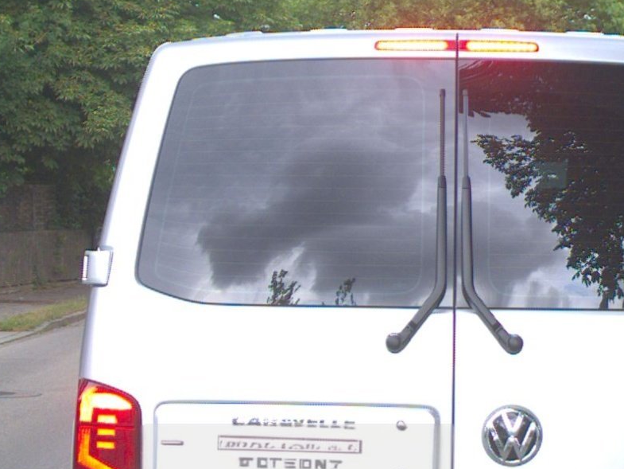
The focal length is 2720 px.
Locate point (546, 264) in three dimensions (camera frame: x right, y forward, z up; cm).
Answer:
(52, 608, -7)

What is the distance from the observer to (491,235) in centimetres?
618

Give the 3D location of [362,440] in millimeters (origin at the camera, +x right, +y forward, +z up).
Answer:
(112, 6051, -454)

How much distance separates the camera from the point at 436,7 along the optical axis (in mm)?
79271

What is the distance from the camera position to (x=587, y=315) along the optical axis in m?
6.08

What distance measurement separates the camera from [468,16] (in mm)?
78607

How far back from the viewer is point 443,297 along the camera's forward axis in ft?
20.3

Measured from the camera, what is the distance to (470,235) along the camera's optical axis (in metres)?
6.16

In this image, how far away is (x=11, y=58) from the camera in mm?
44029

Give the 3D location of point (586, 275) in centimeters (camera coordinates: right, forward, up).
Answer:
(61, 601, -9)

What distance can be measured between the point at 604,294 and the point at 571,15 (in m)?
73.0

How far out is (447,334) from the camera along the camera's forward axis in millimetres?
5969

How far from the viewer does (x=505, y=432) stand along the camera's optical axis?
603cm
